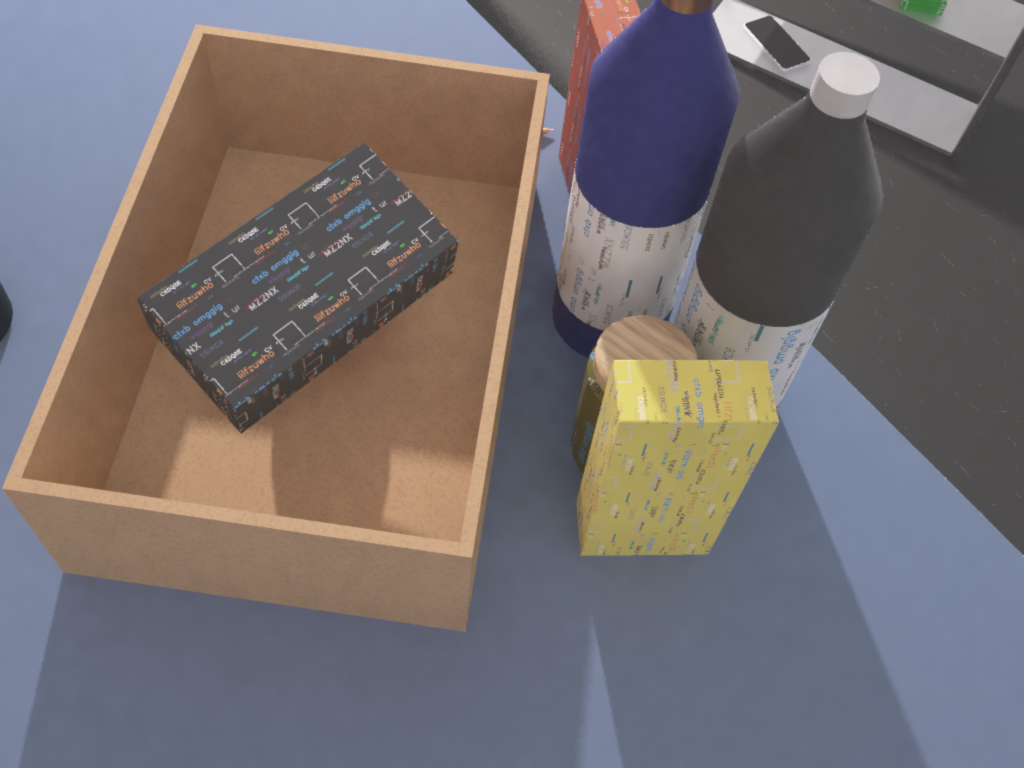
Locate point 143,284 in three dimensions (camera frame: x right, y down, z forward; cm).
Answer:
(-25.1, -6.8, 75.8)

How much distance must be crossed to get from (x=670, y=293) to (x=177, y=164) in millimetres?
360

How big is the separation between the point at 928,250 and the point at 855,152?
5.221ft

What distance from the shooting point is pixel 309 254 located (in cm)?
69.5

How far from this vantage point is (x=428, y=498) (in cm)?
75.2

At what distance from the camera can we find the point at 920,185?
212.7 cm

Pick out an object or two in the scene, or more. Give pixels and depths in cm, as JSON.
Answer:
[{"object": "box", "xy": [299, 285], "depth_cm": 68.7}]

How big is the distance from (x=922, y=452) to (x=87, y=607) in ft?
4.777

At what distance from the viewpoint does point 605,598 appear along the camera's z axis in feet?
2.380

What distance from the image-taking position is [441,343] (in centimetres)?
81.8

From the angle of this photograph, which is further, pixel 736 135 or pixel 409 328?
pixel 736 135

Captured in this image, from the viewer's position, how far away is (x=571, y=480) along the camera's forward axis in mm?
769

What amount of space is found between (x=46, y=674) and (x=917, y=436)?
1497mm

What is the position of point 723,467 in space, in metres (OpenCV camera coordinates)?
(0.121, 0.048, 0.637)

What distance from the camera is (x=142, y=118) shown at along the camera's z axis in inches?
36.22

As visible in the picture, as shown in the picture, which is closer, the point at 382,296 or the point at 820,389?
the point at 382,296

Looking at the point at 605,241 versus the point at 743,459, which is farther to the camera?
the point at 605,241

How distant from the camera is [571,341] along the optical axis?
820 millimetres
